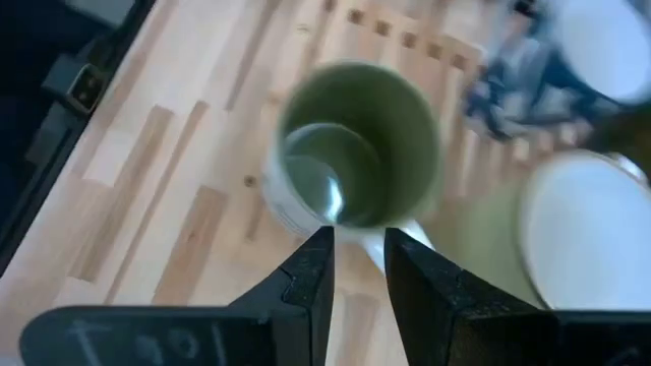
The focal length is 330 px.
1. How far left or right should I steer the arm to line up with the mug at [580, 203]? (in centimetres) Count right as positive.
+12.0
